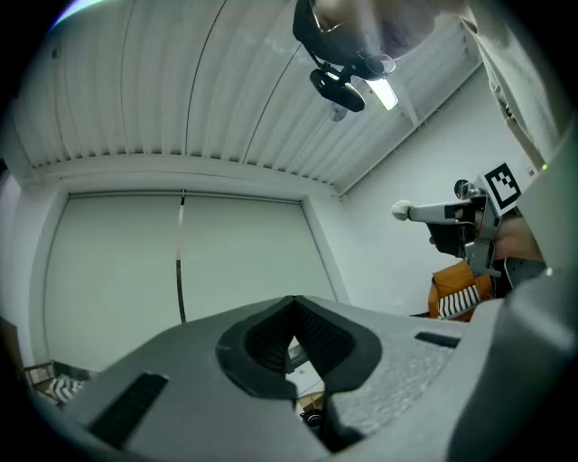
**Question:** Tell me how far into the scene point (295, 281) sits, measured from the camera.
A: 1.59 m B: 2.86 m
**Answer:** A

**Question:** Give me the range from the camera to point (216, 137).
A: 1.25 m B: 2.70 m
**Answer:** A

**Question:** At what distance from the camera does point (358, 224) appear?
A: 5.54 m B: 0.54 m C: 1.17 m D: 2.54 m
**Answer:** D

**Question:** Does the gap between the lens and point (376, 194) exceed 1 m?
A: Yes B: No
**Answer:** A

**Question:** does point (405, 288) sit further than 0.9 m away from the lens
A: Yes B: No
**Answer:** A

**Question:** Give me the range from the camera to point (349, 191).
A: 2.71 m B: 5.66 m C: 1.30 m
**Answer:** A

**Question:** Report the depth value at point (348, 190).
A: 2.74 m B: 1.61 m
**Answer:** A

